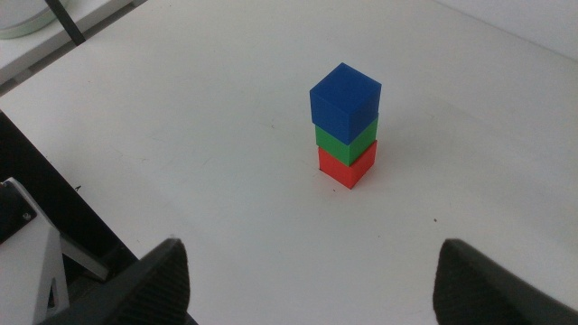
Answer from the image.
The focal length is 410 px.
lateral offset of the green cube at <346, 153> from the gripper fingers? No need to be exact. right: 0.06 meters
The blue cube at <344, 96> sits on which side of the fingers, left or right? right
find the forward offset of the green cube at <346, 153> from the fingertips along the gripper's pointing direction
No need to be exact. 0.32 meters
